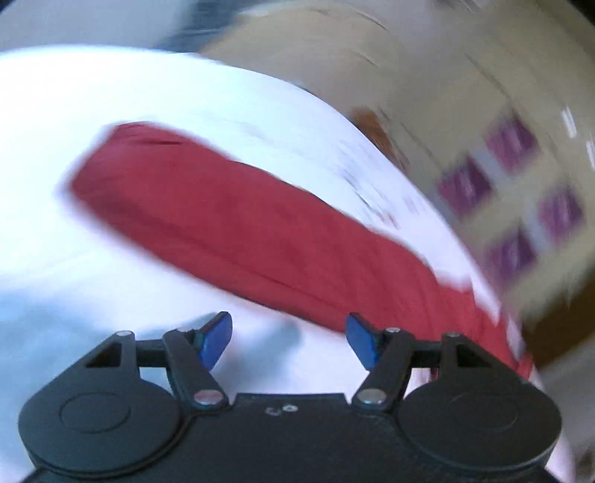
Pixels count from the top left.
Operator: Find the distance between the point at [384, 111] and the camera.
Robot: I'd say 68.4 inches.
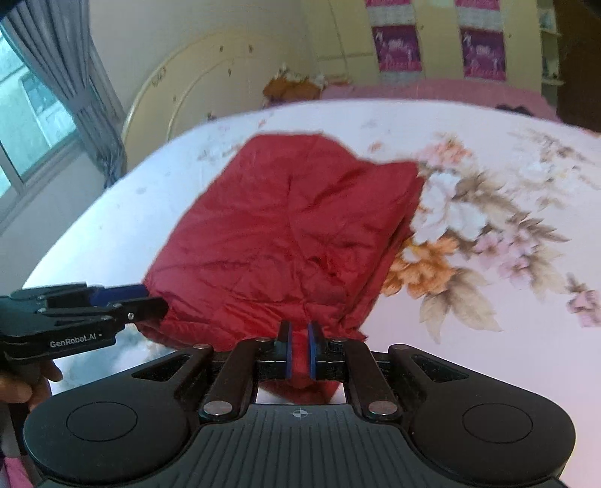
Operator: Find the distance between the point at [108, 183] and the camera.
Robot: I'd say 37.4 inches.
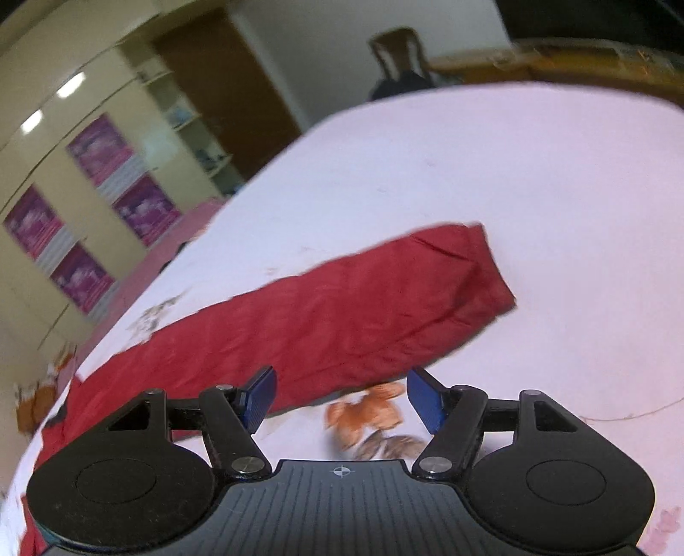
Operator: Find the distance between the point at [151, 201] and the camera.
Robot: I'd say 81.7 inches.
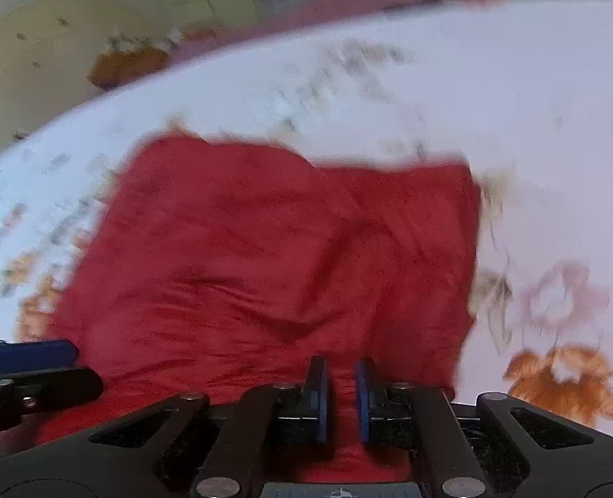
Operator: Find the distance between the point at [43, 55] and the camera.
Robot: I'd say 57.8 inches.
